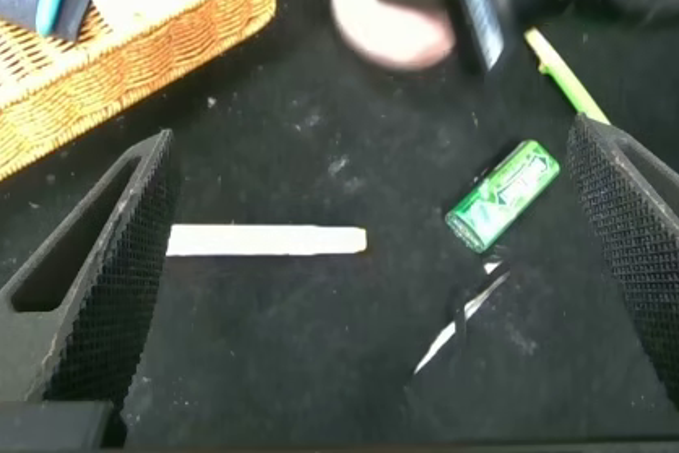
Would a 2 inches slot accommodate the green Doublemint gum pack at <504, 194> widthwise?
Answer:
Yes.
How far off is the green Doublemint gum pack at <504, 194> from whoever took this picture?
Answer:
About 12.9 inches.
